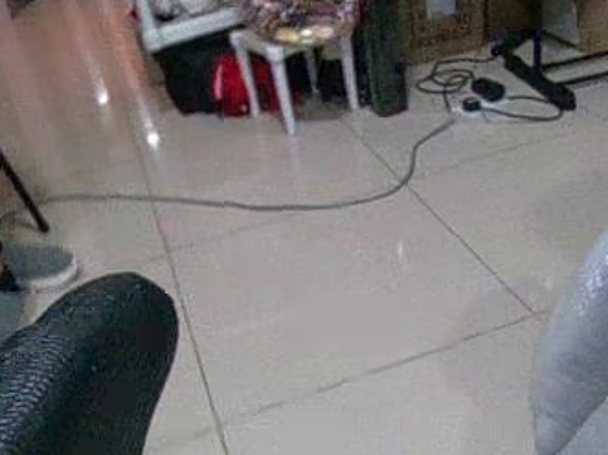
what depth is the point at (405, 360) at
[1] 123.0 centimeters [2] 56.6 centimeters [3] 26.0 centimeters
1

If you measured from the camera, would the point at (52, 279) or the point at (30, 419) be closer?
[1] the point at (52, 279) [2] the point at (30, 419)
2

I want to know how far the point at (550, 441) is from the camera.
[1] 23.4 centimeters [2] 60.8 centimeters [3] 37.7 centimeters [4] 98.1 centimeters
4

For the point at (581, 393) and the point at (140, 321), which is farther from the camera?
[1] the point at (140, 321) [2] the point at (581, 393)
2

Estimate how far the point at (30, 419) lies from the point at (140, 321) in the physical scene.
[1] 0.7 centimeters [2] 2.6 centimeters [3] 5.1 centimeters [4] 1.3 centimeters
2

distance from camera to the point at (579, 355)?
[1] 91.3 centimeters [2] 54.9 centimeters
1

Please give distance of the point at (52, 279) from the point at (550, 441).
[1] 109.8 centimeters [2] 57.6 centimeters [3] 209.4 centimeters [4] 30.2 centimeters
1

